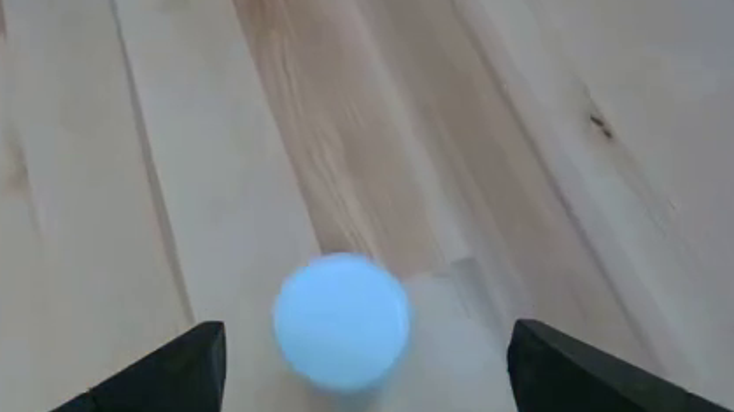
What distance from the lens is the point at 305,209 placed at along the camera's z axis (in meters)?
0.18

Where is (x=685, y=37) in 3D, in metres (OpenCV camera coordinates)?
(0.113, -0.059, 0.216)

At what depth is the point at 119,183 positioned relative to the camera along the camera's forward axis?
0.19m

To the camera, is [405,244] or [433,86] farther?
[433,86]

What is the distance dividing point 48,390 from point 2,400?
0.01 m

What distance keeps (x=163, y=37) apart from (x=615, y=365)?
19.5cm

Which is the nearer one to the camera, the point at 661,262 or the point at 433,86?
the point at 661,262

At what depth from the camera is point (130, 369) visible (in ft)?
0.26

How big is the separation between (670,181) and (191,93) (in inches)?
6.47

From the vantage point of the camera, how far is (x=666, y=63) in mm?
211

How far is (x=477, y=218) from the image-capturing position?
0.603 feet

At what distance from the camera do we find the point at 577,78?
20.8 centimetres

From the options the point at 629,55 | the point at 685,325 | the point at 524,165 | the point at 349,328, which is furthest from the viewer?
the point at 629,55

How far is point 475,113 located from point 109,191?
0.420 feet

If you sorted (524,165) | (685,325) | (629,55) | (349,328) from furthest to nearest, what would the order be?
(629,55) → (524,165) → (685,325) → (349,328)

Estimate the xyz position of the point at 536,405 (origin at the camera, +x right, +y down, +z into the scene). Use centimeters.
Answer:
(2.8, 3.4, 9.5)

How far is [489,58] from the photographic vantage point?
0.21 meters

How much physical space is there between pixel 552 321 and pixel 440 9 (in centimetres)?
12.3

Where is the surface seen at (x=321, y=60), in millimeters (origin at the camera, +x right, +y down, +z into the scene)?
(-17, -53, 211)

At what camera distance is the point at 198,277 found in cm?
17.4

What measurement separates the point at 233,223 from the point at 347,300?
0.09 metres

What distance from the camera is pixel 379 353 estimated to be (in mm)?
103

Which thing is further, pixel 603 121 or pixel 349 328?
pixel 603 121
